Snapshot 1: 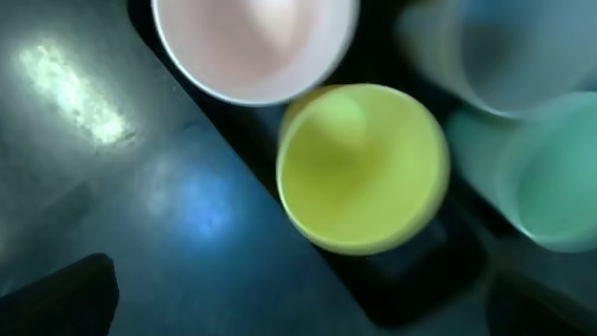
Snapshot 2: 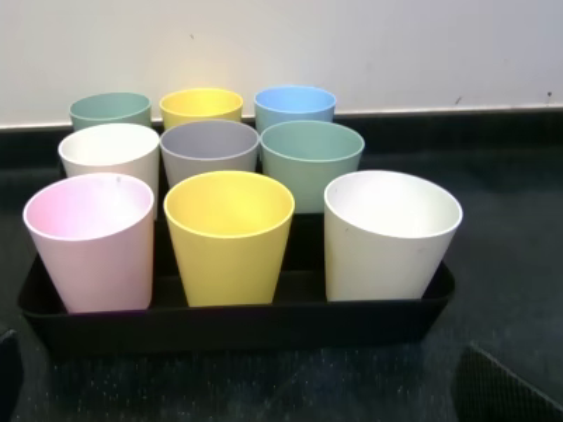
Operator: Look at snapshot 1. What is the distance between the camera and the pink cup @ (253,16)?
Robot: 8.9 inches
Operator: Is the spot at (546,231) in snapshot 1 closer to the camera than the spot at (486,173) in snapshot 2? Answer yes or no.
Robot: Yes
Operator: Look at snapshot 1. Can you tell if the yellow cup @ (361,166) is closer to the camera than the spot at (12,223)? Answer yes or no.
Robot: Yes
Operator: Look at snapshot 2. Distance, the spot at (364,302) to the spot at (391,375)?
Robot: 2.0 inches
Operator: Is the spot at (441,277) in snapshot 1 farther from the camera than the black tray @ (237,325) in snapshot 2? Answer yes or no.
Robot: Yes
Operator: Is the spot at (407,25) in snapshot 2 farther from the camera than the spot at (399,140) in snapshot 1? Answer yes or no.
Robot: Yes
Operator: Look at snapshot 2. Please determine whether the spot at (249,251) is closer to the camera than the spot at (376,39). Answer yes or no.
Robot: Yes
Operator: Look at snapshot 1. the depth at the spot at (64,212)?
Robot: 9.6 inches
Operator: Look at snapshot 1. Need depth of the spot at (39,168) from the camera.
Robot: 9.2 inches
